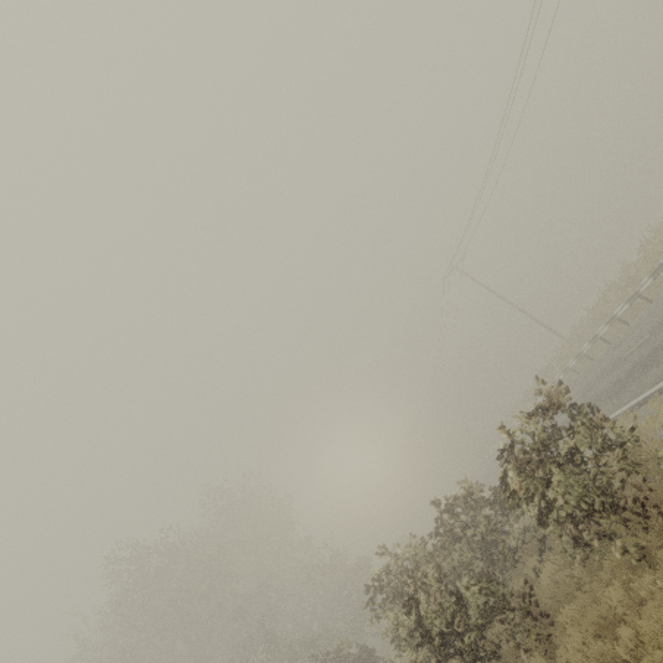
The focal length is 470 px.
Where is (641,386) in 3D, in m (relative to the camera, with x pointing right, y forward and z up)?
(8.80, 12.58, -1.61)

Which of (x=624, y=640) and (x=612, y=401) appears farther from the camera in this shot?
(x=612, y=401)

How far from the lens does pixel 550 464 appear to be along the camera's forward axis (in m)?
7.80

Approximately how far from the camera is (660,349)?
12893 millimetres

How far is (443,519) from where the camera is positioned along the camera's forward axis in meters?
12.7

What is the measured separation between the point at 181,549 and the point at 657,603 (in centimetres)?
2875

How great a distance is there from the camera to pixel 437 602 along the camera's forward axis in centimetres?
811

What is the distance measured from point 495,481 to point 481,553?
68.4 feet

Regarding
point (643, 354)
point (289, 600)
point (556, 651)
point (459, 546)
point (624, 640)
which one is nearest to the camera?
point (624, 640)

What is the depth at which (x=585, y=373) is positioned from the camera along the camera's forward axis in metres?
23.5

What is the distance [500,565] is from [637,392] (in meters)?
6.36

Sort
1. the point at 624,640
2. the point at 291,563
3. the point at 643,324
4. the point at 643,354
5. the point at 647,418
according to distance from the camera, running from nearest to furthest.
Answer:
the point at 624,640 → the point at 647,418 → the point at 643,354 → the point at 643,324 → the point at 291,563

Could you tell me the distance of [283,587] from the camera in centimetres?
3494

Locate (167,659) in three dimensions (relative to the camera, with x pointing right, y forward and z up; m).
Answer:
(-9.53, 26.27, -19.38)

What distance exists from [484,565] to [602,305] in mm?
19356

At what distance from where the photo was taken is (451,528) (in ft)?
39.8

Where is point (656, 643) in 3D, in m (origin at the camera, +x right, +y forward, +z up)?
(3.73, 4.77, -3.58)

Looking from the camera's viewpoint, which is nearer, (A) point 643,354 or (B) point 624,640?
(B) point 624,640

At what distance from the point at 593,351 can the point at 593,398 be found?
462 inches

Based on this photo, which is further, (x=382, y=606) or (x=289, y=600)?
(x=289, y=600)
